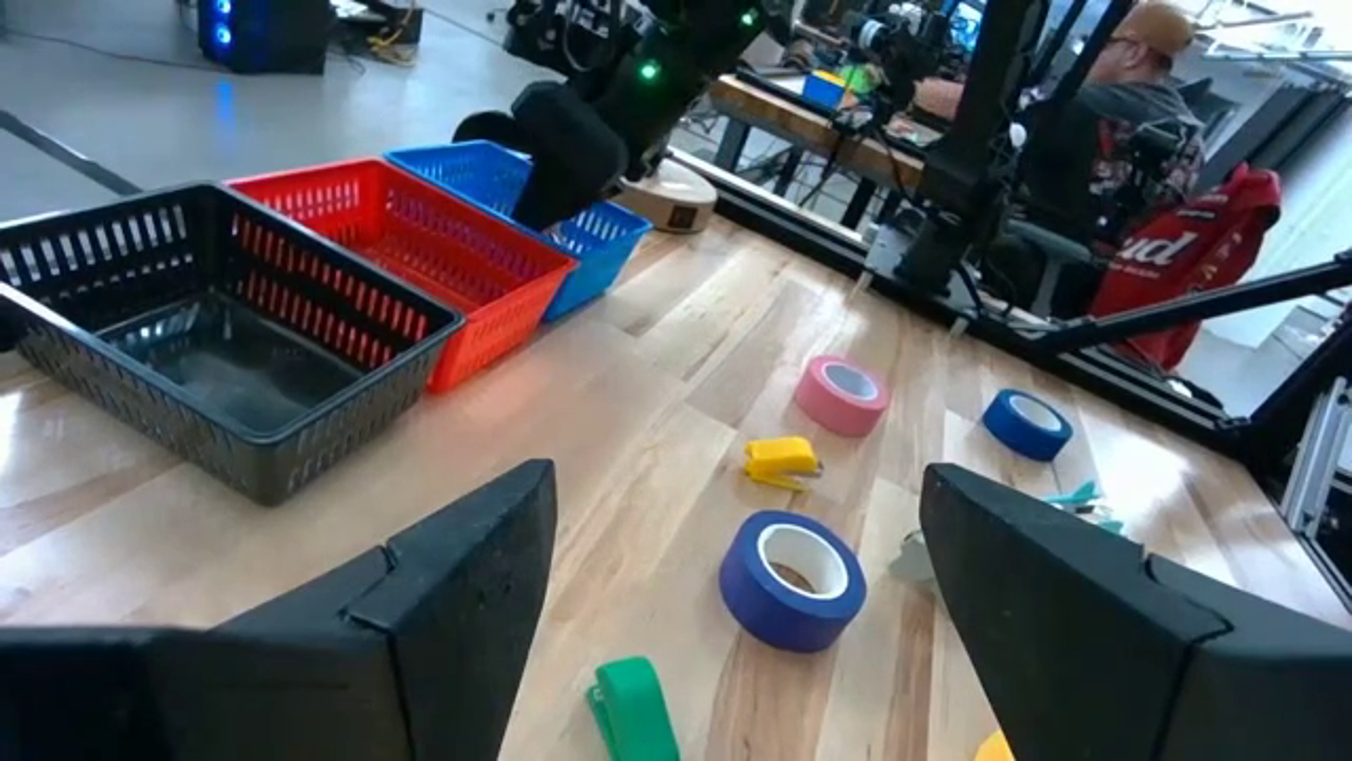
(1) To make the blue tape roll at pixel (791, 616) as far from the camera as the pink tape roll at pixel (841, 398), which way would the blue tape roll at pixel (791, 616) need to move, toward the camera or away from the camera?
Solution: away from the camera
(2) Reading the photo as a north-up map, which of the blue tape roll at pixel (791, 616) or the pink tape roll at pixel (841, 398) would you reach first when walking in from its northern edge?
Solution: the pink tape roll
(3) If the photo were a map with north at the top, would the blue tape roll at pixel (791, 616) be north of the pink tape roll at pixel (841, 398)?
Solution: no
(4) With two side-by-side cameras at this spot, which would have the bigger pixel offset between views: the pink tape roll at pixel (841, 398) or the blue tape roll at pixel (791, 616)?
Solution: the blue tape roll
